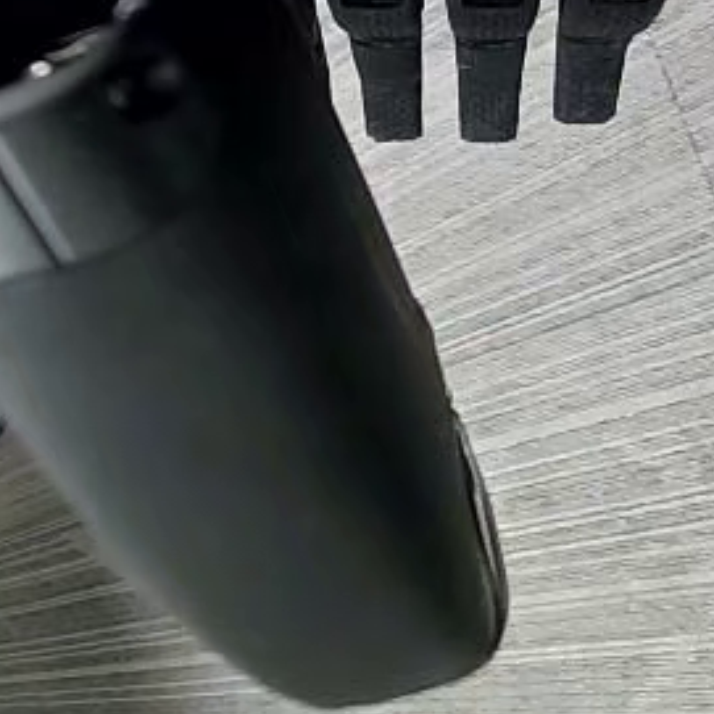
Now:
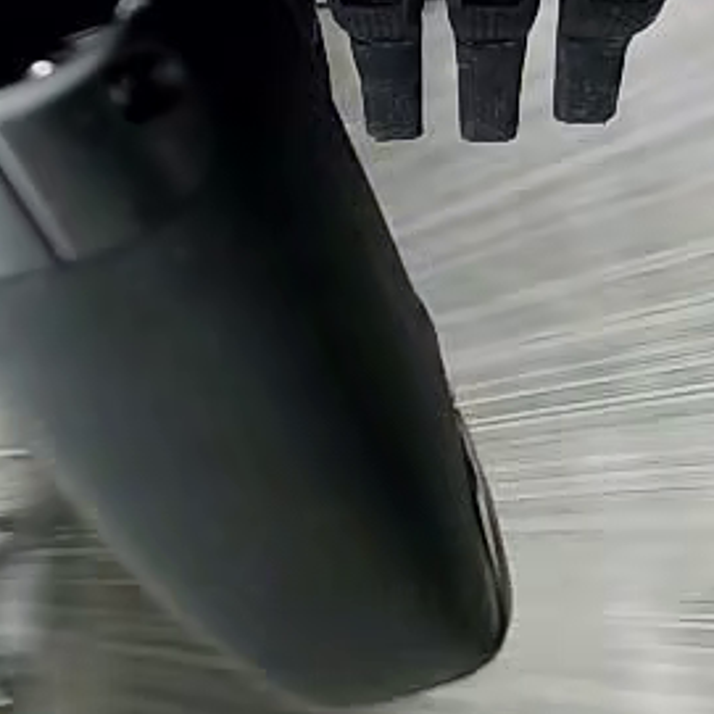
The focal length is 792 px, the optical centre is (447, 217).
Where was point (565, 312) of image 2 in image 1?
hidden
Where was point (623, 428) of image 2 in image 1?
hidden
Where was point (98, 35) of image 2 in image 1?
on the gripper
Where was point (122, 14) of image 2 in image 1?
on the gripper
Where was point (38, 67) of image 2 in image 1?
on the gripper
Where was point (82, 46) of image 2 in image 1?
on the gripper
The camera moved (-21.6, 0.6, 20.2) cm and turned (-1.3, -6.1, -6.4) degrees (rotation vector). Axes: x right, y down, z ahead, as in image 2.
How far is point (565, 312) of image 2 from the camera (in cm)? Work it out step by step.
Match in image 1: hidden, so can't triangulate
Depth by eye ≈ 73.7 cm
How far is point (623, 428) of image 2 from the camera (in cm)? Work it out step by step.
Match in image 1: hidden, so can't triangulate
Depth by eye ≈ 69.4 cm
